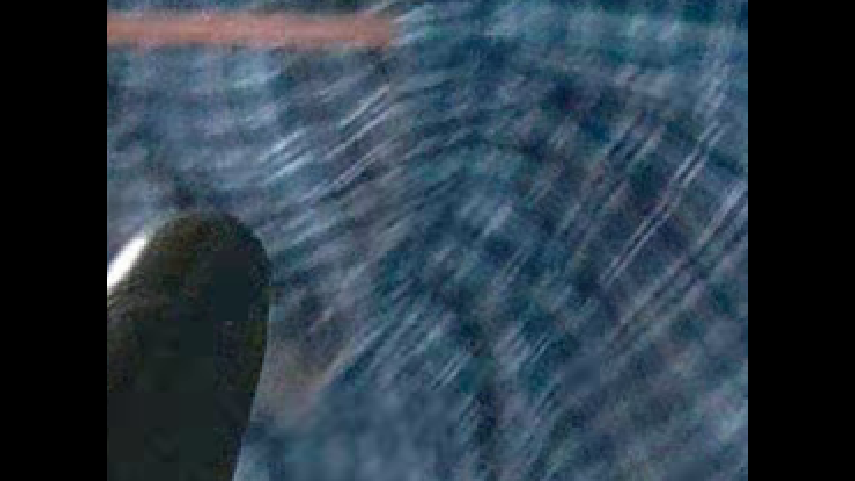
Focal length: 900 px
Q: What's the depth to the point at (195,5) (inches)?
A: 10.6 inches
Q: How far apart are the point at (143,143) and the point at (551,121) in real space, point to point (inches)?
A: 5.1 inches
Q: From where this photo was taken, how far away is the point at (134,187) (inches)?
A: 11.4 inches
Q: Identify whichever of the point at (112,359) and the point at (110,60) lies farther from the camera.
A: the point at (110,60)
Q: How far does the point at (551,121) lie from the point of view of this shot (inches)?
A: 10.5 inches
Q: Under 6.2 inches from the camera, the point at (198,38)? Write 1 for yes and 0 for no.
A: 0
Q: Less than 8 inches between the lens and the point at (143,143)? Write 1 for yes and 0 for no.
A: 0
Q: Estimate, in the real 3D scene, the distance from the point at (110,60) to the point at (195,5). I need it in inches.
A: 1.3 inches
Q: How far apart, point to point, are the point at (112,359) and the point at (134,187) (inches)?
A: 9.0 inches
